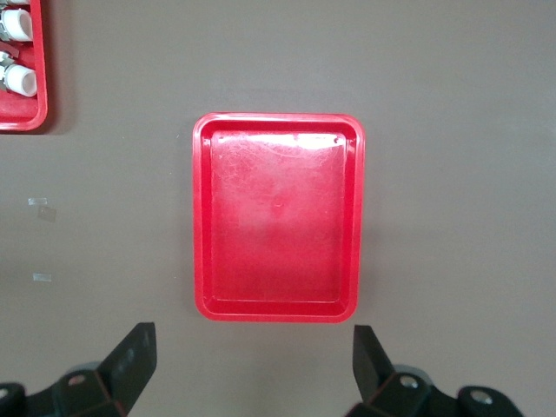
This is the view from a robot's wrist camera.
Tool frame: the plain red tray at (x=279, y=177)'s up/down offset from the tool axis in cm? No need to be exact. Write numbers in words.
Up seven centimetres.
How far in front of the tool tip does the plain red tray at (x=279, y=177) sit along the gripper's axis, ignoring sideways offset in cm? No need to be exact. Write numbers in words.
Thirty-nine centimetres.
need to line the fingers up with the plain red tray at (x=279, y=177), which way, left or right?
Right.
